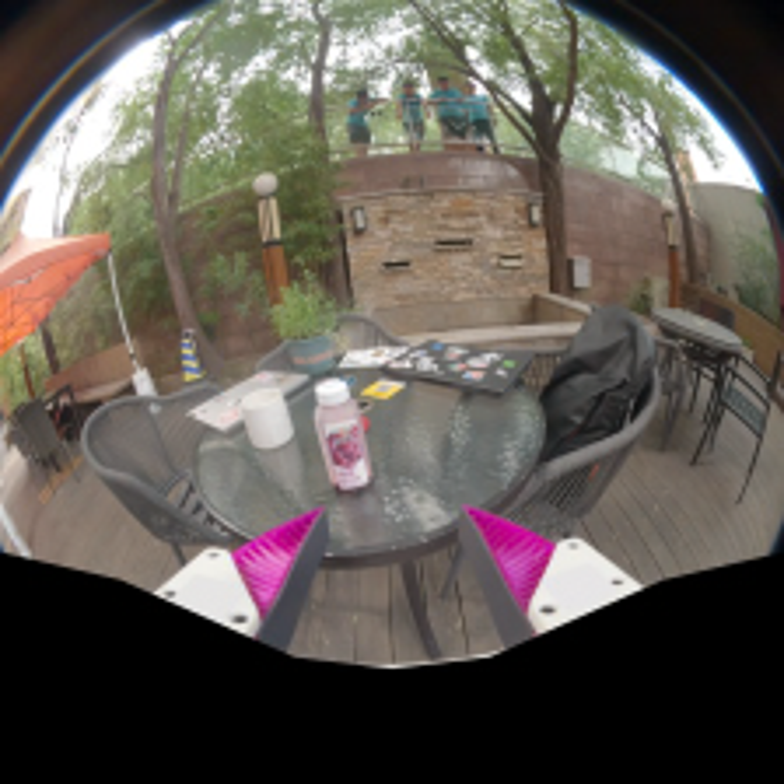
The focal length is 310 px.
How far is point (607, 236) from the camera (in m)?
3.273
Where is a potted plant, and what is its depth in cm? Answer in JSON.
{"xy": [306, 316], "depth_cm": 85.8}
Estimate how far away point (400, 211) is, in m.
3.062
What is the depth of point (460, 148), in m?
2.905
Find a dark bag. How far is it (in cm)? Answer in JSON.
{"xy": [600, 379], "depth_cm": 59.7}
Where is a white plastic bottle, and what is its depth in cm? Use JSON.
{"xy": [337, 421], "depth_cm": 39.1}
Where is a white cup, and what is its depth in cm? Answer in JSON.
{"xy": [264, 411], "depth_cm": 53.1}
